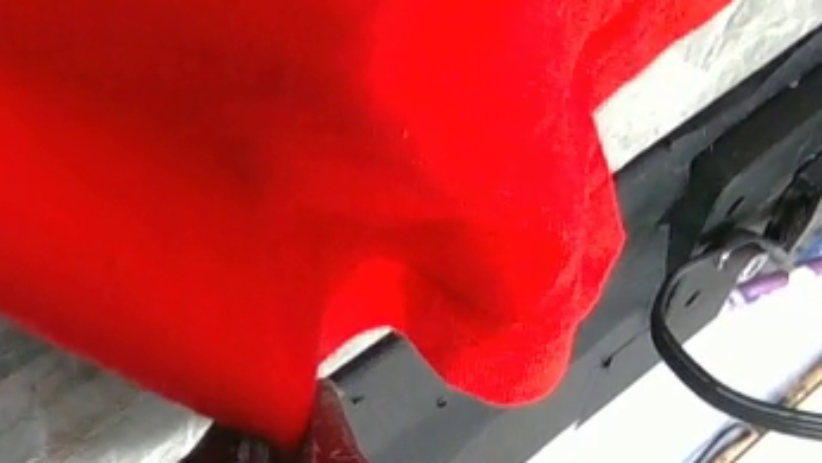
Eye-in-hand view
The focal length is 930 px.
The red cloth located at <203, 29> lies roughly 0.07 m from the fingertips.
